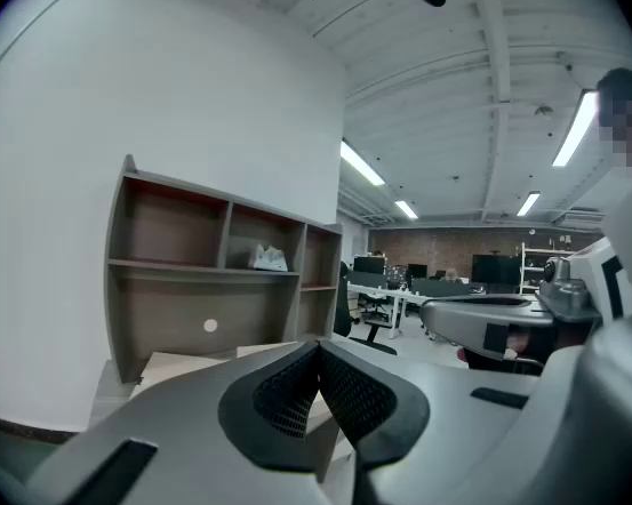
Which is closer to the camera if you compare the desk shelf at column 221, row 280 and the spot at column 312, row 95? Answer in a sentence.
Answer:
When the desk shelf at column 221, row 280 and the spot at column 312, row 95 are compared by distance to the camera, the closer is the desk shelf at column 221, row 280.
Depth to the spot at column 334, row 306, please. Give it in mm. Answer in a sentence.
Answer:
The depth of the spot at column 334, row 306 is 852 mm.
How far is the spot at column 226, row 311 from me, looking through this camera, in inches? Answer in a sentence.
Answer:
Seen from the camera, the spot at column 226, row 311 lies at a depth of 23.6 in.
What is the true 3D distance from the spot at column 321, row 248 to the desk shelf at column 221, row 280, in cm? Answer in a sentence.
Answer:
The straight-line distance between the spot at column 321, row 248 and the desk shelf at column 221, row 280 is 54.2 cm.
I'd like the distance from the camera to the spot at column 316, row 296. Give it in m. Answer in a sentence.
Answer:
From the viewpoint of this photo, the spot at column 316, row 296 is 0.932 m away.
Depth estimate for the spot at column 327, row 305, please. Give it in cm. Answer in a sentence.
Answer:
The distance from the camera to the spot at column 327, row 305 is 88.4 cm.
